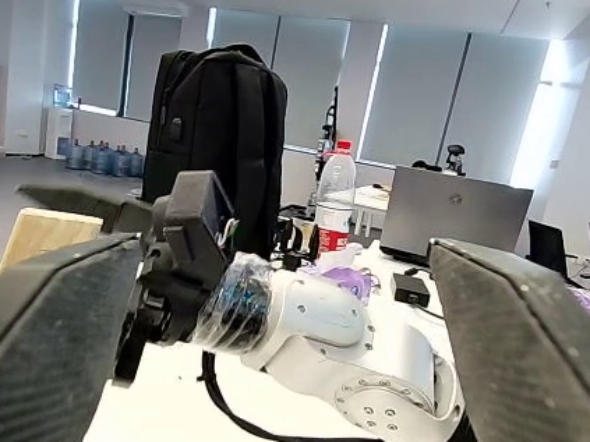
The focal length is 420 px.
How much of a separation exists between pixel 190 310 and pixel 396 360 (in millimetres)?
118

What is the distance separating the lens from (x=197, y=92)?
733 mm

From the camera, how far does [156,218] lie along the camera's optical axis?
21.2cm

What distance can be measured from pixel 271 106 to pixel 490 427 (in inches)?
31.31

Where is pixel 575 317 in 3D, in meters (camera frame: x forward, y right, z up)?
(0.061, 0.041, -0.014)

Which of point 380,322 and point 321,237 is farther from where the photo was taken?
point 321,237

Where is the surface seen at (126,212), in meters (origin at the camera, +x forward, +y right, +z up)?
(0.236, -0.094, 0.005)

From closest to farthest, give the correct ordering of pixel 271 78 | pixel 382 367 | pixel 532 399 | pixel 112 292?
pixel 532 399 < pixel 112 292 < pixel 382 367 < pixel 271 78

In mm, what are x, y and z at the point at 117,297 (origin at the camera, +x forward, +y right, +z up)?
(87, -37, -16)

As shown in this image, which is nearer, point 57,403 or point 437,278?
point 57,403

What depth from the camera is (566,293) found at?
0.07 meters

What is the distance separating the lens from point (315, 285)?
0.800 feet

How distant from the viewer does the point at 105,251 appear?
0.269 ft

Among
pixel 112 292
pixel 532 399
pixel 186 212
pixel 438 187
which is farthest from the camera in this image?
pixel 438 187

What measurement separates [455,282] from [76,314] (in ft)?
0.23

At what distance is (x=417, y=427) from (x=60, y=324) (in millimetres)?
218

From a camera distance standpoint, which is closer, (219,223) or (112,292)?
(112,292)

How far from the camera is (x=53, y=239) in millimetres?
198

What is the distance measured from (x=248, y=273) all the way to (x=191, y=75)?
0.60 metres

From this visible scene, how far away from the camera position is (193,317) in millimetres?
216

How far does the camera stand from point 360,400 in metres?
0.23

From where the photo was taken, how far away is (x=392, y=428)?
23.2 cm

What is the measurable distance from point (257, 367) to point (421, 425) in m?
0.10
